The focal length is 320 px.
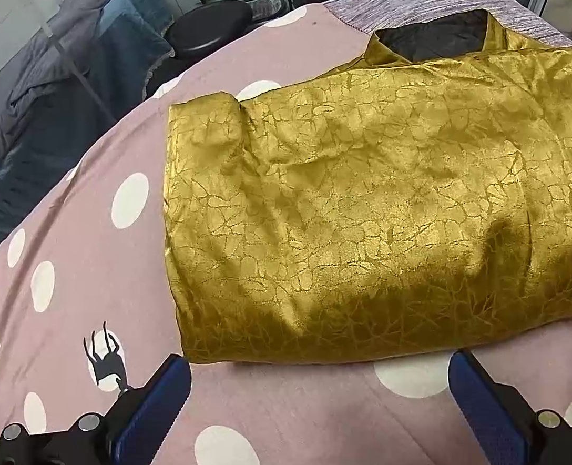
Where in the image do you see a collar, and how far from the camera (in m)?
[436,35], 0.286 m

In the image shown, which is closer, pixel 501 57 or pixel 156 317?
pixel 501 57

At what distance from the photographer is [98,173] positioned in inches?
16.63

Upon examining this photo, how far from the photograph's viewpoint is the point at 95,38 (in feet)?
2.04

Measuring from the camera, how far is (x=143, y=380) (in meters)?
0.31

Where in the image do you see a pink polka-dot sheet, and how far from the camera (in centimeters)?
(279, 432), 25.1 centimeters

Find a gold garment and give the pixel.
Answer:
(426, 200)

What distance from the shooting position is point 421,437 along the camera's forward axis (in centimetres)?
21.4

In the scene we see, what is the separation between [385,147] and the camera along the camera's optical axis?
215 mm

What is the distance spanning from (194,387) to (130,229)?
0.674ft

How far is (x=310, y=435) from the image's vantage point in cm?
24.3

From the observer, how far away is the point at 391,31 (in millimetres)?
307

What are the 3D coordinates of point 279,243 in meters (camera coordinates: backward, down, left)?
(-0.216, 0.008, 0.004)

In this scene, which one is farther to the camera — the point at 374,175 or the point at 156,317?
the point at 156,317

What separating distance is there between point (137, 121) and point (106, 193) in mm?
115

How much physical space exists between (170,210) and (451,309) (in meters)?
0.21

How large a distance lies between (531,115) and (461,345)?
18.3cm

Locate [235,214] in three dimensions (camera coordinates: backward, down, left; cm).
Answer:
(-21.9, -1.3, 3.4)

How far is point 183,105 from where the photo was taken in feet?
0.84

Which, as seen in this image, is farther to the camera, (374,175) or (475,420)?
(374,175)
